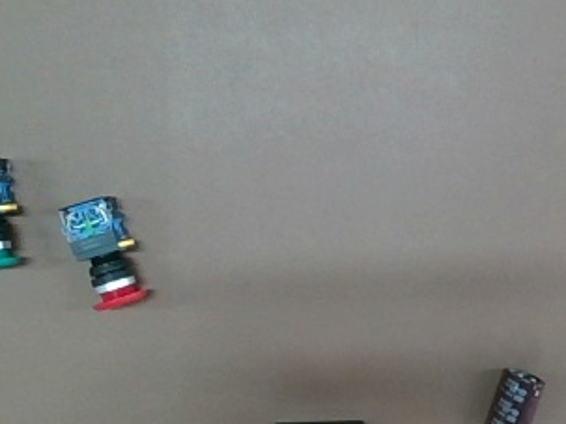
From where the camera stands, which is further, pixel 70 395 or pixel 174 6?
pixel 70 395

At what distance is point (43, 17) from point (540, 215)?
0.387 metres

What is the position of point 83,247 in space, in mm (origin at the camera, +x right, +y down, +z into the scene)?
(-138, 26, 528)

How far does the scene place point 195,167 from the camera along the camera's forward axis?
1.789 ft

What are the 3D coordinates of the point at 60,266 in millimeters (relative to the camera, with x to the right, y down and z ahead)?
(-164, 41, 562)

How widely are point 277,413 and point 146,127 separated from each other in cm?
23.6

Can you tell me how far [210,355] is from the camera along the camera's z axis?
1.832ft

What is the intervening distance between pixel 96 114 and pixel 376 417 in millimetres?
308

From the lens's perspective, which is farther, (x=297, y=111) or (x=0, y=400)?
(x=0, y=400)

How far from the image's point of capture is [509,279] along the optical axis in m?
0.530

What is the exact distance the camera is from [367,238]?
0.538 meters

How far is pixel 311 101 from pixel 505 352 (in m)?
0.240

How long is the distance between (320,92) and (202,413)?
26.0 centimetres

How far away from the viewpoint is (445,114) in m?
0.523

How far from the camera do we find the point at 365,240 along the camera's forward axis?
1.765 feet

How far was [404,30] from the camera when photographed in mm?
520

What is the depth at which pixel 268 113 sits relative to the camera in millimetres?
536

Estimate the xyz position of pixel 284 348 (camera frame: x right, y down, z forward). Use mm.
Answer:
(2, 104, 552)

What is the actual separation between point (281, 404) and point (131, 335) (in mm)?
125

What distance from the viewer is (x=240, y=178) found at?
0.543 meters

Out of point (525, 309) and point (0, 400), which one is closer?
point (525, 309)
